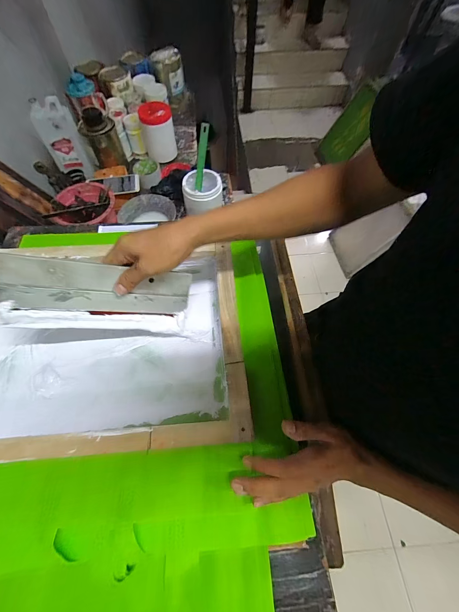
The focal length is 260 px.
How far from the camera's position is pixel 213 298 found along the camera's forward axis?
0.487 m

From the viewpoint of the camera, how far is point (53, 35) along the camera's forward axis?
0.946 meters

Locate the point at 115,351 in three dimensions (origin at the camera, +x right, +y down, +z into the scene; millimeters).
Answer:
(-193, 78, 423)

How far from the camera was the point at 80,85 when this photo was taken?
67.2 cm

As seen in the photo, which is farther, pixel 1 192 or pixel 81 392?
pixel 1 192

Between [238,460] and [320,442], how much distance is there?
0.119m

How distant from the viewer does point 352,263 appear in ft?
5.198

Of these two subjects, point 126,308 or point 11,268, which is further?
point 126,308

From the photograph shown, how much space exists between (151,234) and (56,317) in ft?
0.574

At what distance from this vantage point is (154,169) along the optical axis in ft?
2.848

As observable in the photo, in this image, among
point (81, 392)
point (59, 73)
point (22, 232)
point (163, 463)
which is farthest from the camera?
point (59, 73)

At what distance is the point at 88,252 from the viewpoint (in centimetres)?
47.9

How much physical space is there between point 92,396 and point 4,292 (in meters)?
0.187

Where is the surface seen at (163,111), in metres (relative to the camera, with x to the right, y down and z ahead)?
(-0.203, -0.595, 0.809)

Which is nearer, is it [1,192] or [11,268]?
[11,268]

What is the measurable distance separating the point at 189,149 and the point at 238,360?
888mm

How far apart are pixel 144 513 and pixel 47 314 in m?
0.291

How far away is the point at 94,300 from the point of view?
34.9 cm

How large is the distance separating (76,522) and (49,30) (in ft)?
4.771

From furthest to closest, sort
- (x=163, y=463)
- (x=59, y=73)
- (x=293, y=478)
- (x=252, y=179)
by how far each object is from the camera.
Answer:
1. (x=252, y=179)
2. (x=59, y=73)
3. (x=163, y=463)
4. (x=293, y=478)

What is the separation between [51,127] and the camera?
28.50 inches

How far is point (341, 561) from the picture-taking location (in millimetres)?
918

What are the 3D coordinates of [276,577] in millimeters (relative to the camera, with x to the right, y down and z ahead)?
(78, 450, 409)
